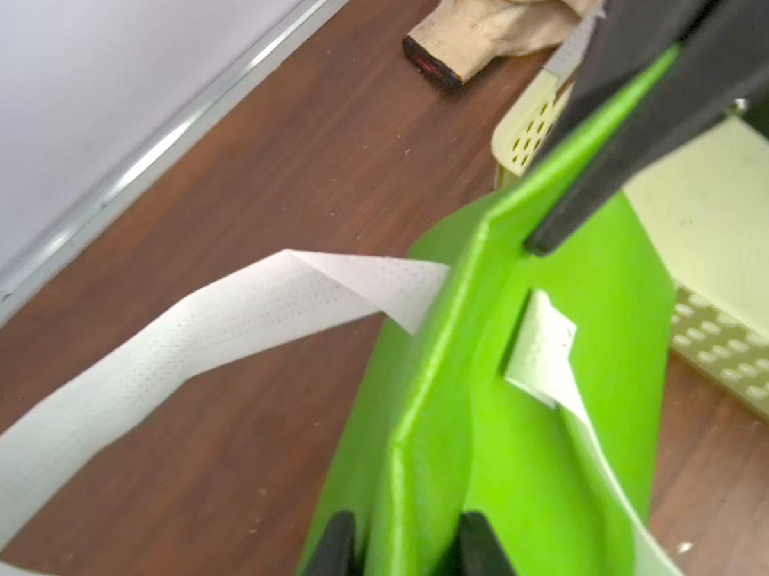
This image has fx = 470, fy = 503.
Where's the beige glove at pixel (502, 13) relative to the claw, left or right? Right
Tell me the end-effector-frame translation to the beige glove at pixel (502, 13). 8.6 centimetres right, then 7.8 centimetres up, then 36.4 centimetres forward
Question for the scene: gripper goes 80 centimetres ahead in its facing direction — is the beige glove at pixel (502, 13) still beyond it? Nope
